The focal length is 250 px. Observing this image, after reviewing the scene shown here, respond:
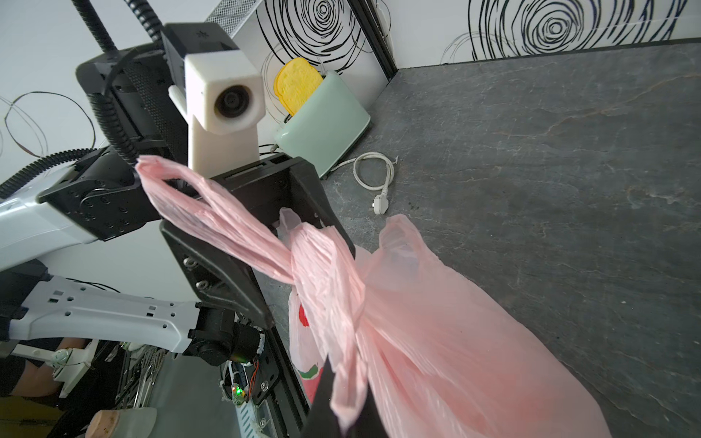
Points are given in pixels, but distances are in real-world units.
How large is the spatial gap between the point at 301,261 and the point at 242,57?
0.336 ft

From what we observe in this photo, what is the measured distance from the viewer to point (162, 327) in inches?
14.73

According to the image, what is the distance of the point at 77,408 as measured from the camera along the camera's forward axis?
37.75 inches

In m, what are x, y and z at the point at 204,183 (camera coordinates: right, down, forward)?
(-0.074, -0.017, 0.131)

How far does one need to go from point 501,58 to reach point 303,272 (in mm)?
641

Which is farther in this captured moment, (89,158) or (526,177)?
(526,177)

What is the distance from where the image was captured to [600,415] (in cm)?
21.5

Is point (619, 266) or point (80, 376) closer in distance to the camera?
point (619, 266)

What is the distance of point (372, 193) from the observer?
1.765 ft

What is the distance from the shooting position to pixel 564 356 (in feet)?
0.815

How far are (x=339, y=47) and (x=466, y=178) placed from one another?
535mm

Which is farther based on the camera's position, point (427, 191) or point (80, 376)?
point (80, 376)

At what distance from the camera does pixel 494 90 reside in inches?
18.98

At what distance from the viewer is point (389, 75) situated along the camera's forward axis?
0.795 metres

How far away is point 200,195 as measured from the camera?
138 mm

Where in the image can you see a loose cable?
(374, 179)

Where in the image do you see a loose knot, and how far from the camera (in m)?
[326, 280], 0.111 m

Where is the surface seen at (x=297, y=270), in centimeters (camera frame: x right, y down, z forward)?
(-2.3, 2.4, 12.1)

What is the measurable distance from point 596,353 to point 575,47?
490mm
